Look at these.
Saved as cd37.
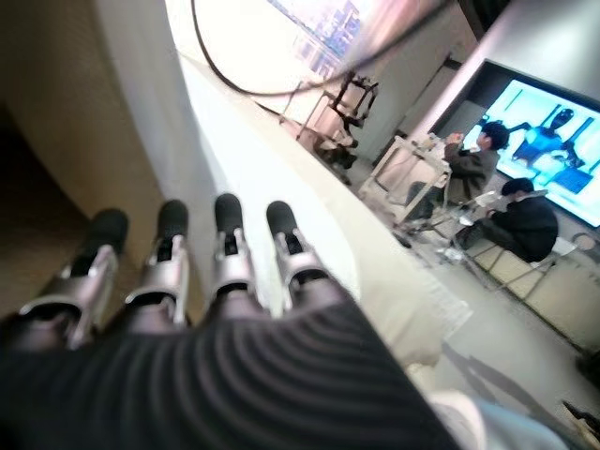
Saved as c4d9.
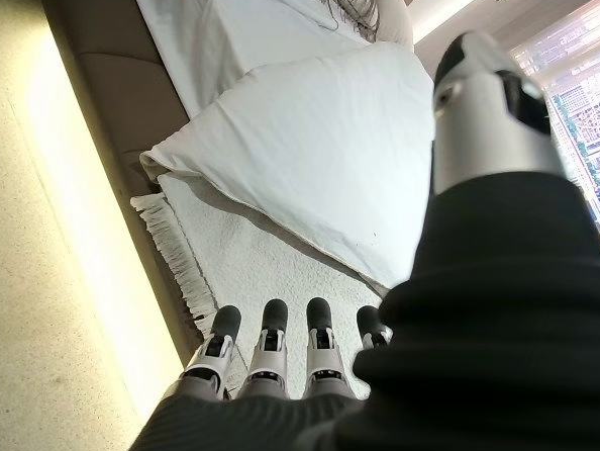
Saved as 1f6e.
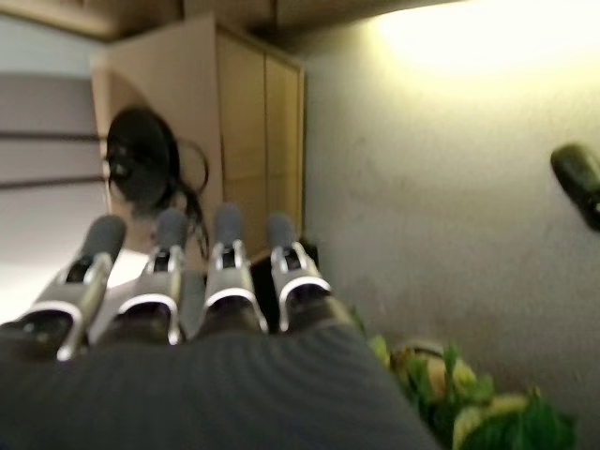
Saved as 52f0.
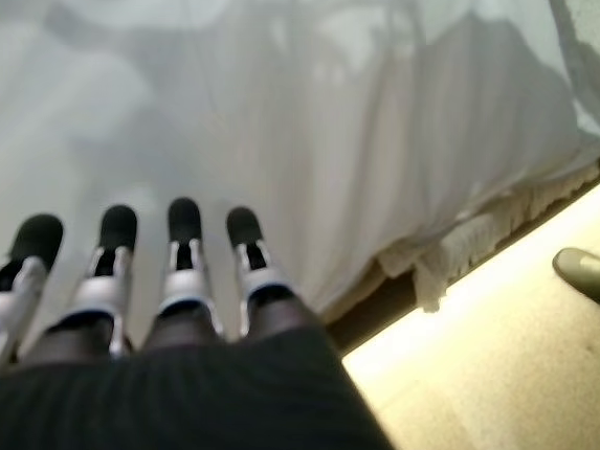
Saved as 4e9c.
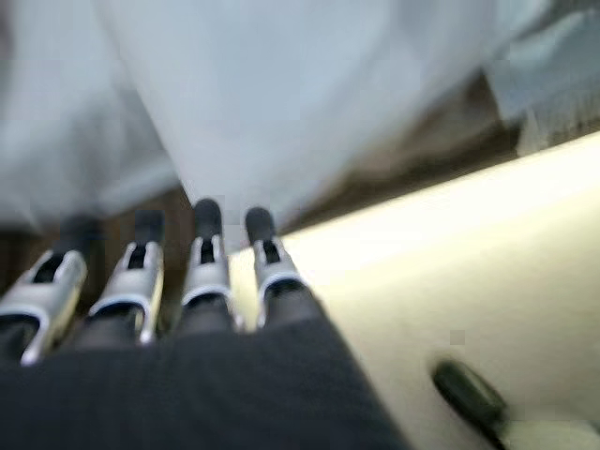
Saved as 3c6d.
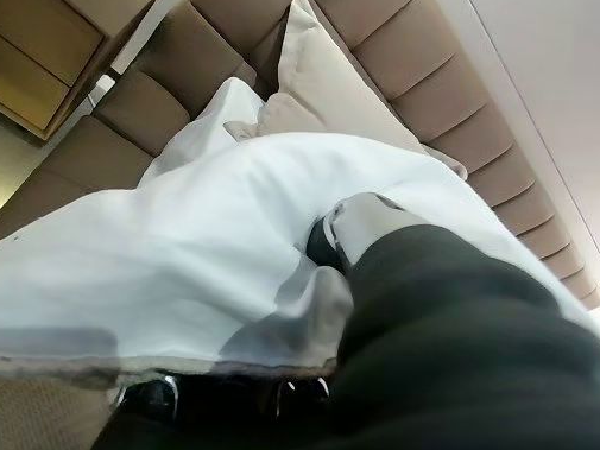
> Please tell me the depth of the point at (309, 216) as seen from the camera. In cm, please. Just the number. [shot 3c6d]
10.9
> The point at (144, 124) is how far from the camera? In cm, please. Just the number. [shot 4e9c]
67.4
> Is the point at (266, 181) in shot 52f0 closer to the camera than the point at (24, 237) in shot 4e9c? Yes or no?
Yes.
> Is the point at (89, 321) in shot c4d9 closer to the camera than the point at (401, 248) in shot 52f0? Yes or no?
No.
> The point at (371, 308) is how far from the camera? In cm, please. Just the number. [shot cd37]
61.9
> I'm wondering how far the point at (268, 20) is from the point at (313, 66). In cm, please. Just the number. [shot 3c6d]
17.0
